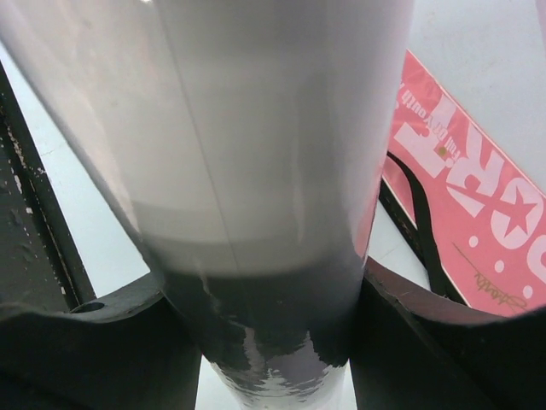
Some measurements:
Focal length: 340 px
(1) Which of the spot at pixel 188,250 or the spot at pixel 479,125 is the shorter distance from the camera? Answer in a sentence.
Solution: Between the spot at pixel 188,250 and the spot at pixel 479,125, the one that comes first in depth is the spot at pixel 188,250.
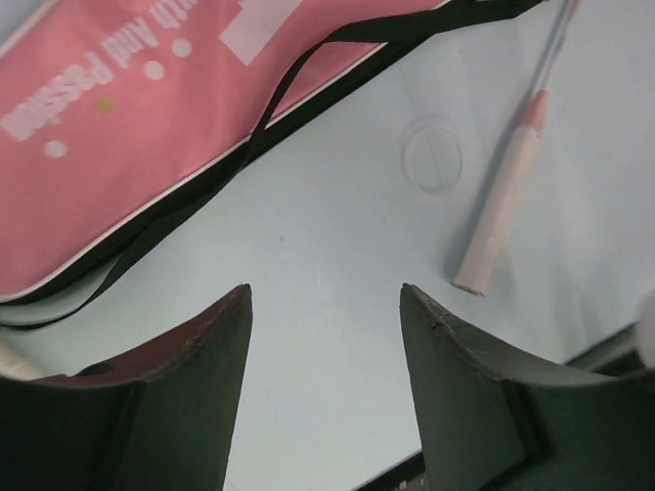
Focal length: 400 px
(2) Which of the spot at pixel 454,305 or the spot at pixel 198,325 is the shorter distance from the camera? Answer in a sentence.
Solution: Between the spot at pixel 454,305 and the spot at pixel 198,325, the one that comes first in depth is the spot at pixel 198,325.
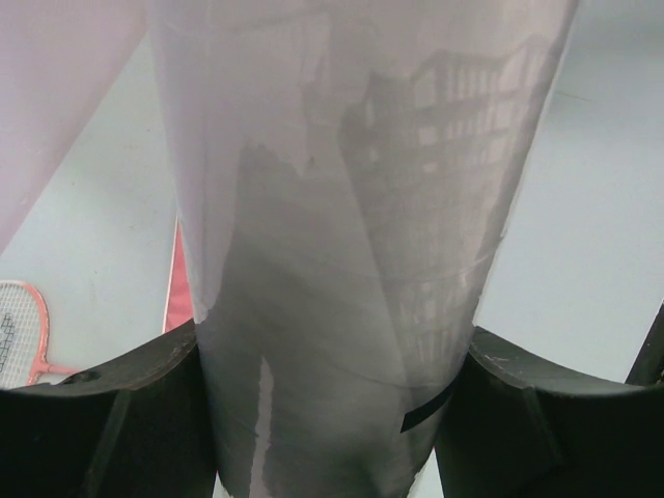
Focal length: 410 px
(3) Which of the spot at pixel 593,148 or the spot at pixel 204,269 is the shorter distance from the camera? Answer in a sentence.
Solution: Between the spot at pixel 593,148 and the spot at pixel 204,269, the one that comes first in depth is the spot at pixel 204,269.
